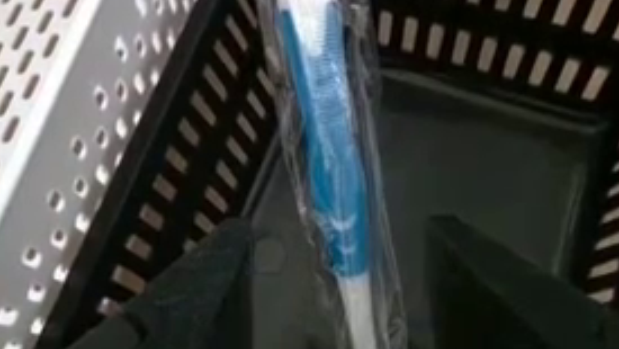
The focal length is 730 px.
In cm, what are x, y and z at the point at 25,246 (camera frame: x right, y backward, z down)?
(-4.8, -12.1, 1.2)

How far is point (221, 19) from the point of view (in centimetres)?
16.1

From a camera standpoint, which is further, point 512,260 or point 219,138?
point 219,138

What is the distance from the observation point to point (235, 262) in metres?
0.089

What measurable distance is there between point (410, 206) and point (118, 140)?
8.1cm

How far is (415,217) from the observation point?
0.629ft

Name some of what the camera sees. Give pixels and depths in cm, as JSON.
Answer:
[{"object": "black bin", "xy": [599, 131], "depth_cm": 19.3}, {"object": "blue-and-white toothbrush", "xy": [307, 19], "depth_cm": 15.6}]

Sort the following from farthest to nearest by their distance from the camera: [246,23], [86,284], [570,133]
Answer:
1. [570,133]
2. [246,23]
3. [86,284]

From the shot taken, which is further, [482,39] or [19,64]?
[19,64]

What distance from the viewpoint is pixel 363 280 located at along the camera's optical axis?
0.153m

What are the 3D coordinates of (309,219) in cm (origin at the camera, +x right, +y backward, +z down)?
(0.0, -15.7, 0.9)

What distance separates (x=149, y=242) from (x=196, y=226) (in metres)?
0.019

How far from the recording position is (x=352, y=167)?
0.152 meters

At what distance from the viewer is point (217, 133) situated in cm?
17.3

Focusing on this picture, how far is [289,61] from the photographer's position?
0.157m

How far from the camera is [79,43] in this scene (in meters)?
0.119

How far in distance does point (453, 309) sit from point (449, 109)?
112 millimetres

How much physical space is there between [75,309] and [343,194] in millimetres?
57
